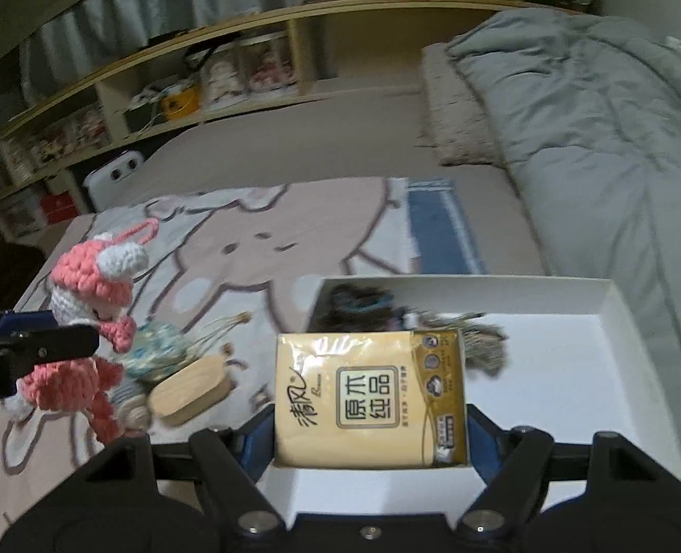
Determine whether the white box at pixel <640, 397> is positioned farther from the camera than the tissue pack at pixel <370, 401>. yes
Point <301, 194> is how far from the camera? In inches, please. 24.8 inches
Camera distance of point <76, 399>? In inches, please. 6.6 inches
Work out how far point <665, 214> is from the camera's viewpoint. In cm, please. 30.9 centimeters
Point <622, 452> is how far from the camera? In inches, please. 2.5 inches
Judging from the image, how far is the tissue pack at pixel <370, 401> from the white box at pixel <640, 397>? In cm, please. 30.0 centimeters
